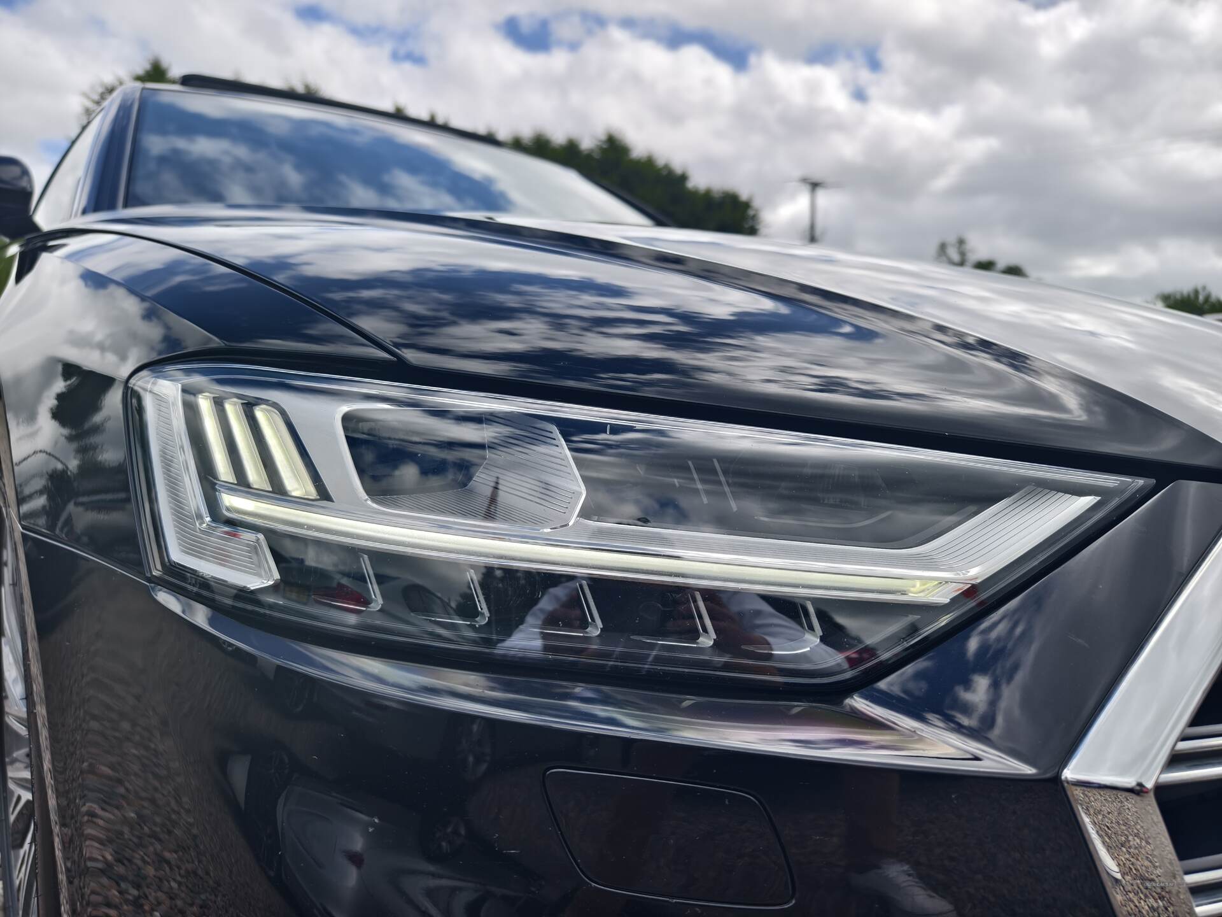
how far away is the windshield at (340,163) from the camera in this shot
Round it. Somewhere near 2.80 m.
